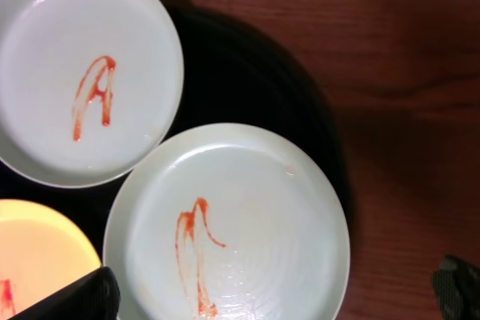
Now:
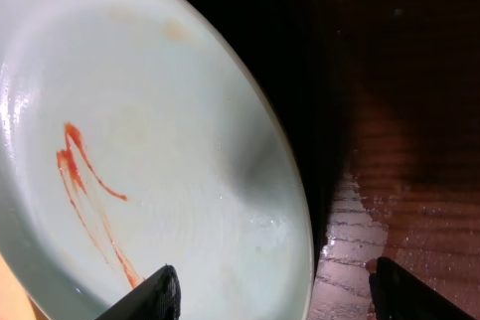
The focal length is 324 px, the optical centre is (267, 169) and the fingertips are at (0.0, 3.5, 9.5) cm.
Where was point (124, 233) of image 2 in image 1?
[211, 269]
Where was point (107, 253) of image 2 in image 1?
[189, 285]
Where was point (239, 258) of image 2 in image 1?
[290, 288]
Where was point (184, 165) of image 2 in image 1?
[275, 237]
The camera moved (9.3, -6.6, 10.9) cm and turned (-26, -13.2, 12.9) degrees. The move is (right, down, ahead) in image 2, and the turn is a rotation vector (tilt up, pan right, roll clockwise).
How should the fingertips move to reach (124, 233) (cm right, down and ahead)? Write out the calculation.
Match in image 1: (211, 269)
Lens distortion: small
Corrected for the turn = (211, 269) rotated by (26, 13.2, -12.9) degrees = (294, 120)
Parallax in x = 294 - 124 = 170 px
Pixels from centre = 294 - 267 = 27 px
Depth = (focal length * move right - pixels from centre * move ahead) / parallax = (324 * 9.3 - 27 * 10.9) / 170 = (3013.2 - 294.3) / 170 = 2718.9 / 170 = 16.0 cm
Right of the camera = (x - centre x) * depth / focal length = (124 - 267) * 16.0 / 324 = -7.1 cm
Down from the camera = (y - centre y) * depth / focal length = (233 - 169) * 16.0 / 324 = 3.2 cm
Offset = (right, down, depth) - fingertips = (-7.1, 3.2, 16.0) - (0.0, 3.5, 9.5) = (-7.1, -0.3, 6.5) cm
If I closed now, would that point be between the fingertips? no
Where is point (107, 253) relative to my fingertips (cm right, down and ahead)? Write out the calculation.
Match in image 1: (189, 285)
Lens distortion: small
Corrected for the turn = (189, 285) rotated by (26, 13.2, -12.9) degrees = (277, 138)
Parallax in x = 277 - 107 = 170 px
Pixels from centre = 277 - 267 = 10 px
Depth = (focal length * move right - pixels from centre * move ahead) / parallax = (324 * 9.3 - 10 * 10.9) / 170 = (3013.2 - 109) / 170 = 2904.2 / 170 = 17.1 cm
Right of the camera = (x - centre x) * depth / focal length = (107 - 267) * 17.1 / 324 = -8.4 cm
Down from the camera = (y - centre y) * depth / focal length = (253 - 169) * 17.1 / 324 = 4.4 cm
Offset = (right, down, depth) - fingertips = (-8.4, 4.4, 17.1) - (0.0, 3.5, 9.5) = (-8.4, 0.9, 7.6) cm
If I closed now, would that point be between the fingertips? no
